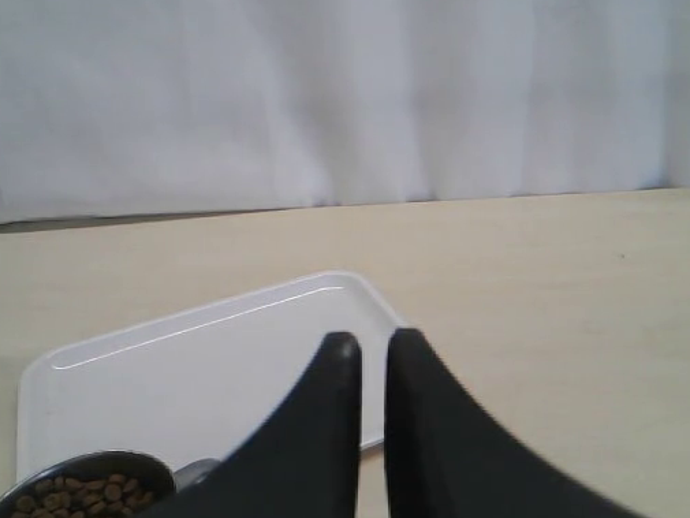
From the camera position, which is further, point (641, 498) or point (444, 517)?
point (641, 498)

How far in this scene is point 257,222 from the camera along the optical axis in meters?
0.651

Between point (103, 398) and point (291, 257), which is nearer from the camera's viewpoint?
point (103, 398)

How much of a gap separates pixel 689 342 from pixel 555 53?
0.257m

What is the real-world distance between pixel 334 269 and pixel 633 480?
0.281m

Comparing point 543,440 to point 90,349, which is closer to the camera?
point 543,440

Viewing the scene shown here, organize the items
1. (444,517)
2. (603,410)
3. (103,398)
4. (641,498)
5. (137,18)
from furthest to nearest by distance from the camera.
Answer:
(137,18)
(103,398)
(603,410)
(641,498)
(444,517)

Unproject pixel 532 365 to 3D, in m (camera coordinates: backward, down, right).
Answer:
(-0.425, 0.066, 0.117)

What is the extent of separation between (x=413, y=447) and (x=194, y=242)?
1.835ft

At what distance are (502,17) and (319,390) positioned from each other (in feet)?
1.675

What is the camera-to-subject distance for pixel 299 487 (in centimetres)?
6.8

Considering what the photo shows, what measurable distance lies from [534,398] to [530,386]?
1.1 centimetres

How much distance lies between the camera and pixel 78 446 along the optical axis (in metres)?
0.400

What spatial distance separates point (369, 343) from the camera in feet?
1.506

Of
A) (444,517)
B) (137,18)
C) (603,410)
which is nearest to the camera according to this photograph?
(444,517)

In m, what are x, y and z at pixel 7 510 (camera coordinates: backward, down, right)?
(-0.286, 0.103, -0.139)

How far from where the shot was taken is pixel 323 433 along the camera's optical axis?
0.265 feet

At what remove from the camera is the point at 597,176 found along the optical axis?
24.37 inches

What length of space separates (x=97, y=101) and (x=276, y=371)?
1.045 feet

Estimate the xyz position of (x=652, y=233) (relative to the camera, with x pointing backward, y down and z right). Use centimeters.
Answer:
(-56.2, -2.2, 25.6)

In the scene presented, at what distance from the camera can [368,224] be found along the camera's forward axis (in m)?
0.623

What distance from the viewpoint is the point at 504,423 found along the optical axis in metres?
0.385

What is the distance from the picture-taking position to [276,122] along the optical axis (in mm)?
605
